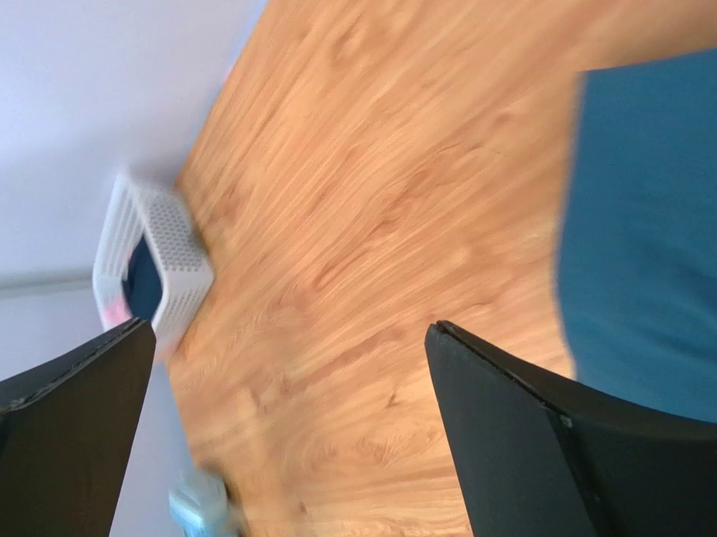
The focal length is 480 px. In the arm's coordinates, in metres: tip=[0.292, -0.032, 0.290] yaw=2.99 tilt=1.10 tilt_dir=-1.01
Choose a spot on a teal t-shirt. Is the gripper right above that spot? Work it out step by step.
Teal t-shirt: pixel (671, 224)
Spot straight below the gripper: (625, 253)
Gap right in the image ≈ 0.023 m
Gap up in the image ≈ 0.020 m
Image right, in the arm's axes = (cos(yaw), sin(yaw)) = (cos(2.99), sin(2.99)) = (-0.989, 0.151)
Image up, in the arm's axes = (-sin(yaw), cos(yaw)) = (-0.151, -0.989)
Move = gap right · image right + gap up · image up = 0.023 · (-0.989, 0.151) + 0.020 · (-0.151, -0.989) = (-0.026, -0.016) m
Target = tip + move = (0.292, -0.032) + (-0.026, -0.016) = (0.266, -0.048) m
Length of the move = √((-0.026)² + (-0.016)²) = 0.031 m
Lined up (within 0.02 m)? 0.031 ≥ 0.02, so no
